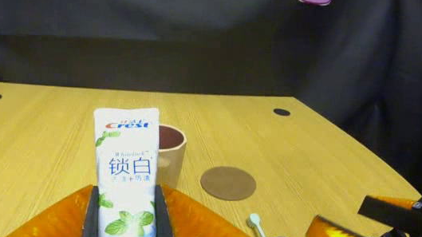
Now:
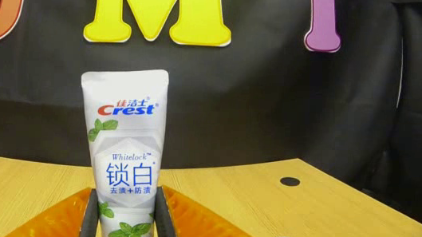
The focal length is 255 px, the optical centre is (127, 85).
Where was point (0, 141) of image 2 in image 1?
[41, 71]
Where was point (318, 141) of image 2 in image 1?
[312, 83]
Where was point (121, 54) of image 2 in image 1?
out of view
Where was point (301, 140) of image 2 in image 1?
[294, 78]
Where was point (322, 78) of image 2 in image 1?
[314, 26]
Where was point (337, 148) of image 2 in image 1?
[325, 90]
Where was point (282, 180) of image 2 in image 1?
[277, 110]
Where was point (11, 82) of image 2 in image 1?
[51, 21]
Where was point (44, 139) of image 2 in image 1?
[78, 67]
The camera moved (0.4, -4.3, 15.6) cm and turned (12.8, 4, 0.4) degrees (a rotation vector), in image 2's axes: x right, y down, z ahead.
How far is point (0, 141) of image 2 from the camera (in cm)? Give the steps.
Match in image 1: (41, 71)
Lens distortion: too large to triangulate
Depth by eye: about 59.4 cm
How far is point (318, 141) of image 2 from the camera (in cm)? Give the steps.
Match in image 1: (312, 83)
Lens distortion: too large to triangulate
Depth by eye: about 56.3 cm
